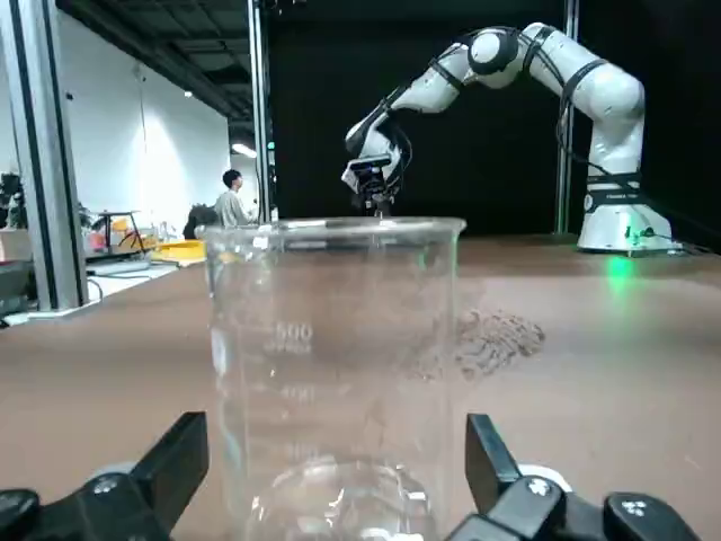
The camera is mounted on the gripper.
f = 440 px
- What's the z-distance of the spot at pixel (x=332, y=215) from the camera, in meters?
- 1.743 m.
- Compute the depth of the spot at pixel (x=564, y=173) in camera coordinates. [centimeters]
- 166.9 cm.
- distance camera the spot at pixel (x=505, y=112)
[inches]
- 65.6 in.
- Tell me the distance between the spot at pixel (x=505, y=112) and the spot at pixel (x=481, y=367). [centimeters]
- 157.0 cm.
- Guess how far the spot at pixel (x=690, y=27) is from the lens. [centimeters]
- 105.7 cm.
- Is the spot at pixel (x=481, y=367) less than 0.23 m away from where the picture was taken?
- No.
